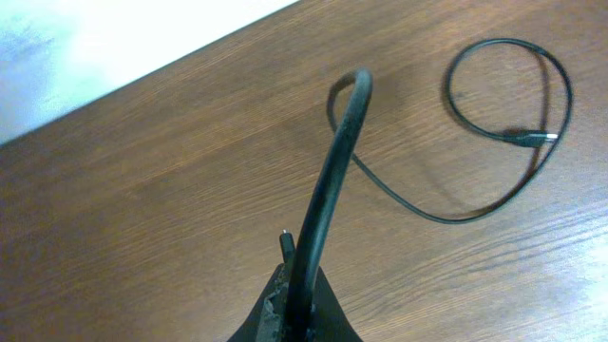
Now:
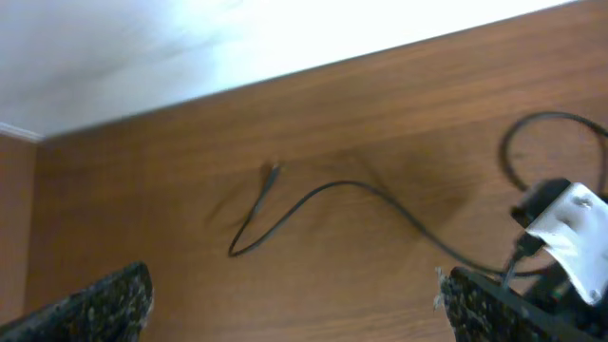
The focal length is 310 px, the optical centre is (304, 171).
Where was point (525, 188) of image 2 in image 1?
[471, 129]
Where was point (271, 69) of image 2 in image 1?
[169, 49]
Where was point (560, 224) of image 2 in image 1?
moved
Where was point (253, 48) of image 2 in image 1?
[134, 27]
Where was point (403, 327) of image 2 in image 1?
[373, 305]
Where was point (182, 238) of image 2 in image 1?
[115, 267]
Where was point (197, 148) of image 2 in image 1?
[106, 160]
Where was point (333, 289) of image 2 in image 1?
hidden
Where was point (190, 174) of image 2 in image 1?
[106, 192]
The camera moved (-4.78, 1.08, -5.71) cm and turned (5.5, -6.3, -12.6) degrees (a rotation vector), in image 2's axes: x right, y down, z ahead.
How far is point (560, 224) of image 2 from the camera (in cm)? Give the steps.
Match in image 1: it moved, so can't triangulate
Estimated depth ~ 22.1 cm
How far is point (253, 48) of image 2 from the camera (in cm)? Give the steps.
Match in image 1: (134, 27)
Lens distortion: small
With the camera's turn undone = (134, 27) rotated by (-5.5, 6.3, 12.6) degrees = (210, 40)
Shift in x = 210 - 253 = -43 px
Pixels from centre = 210 - 304 = -94 px
Depth = (focal length * move right - pixels from centre * move ahead) / shift = (310 * (-4.78) - (-94) * (-5.71)) / (-43) = (-1481.8 - 536.74) / (-43) = -2018.54 / (-43) = 46.9 cm
